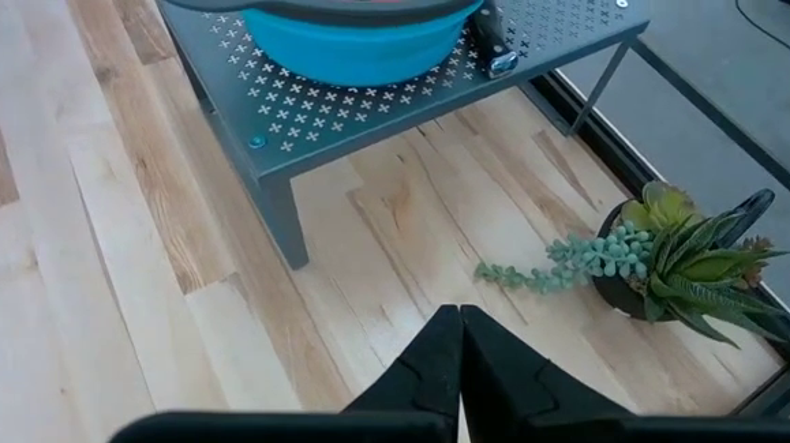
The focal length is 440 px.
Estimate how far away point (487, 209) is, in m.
0.41
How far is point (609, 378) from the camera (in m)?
0.35
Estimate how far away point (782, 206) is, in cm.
158.6
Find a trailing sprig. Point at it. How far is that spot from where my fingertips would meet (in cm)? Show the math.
Where the fingertips would meet: pixel (462, 322), depth ≈ 10.9 cm
Trailing sprig: pixel (613, 254), depth ≈ 31.7 cm
Ahead = object depth - fingertip depth = 31.7 - 10.9 = 20.8 cm
Right of the fingertips ≈ 12.9 cm
Down from the fingertips ≈ -1.3 cm
Total distance = √(ahead² + right² + down²) = √(20.8² + 12.9² + (-1.3)²) = 24.5 cm
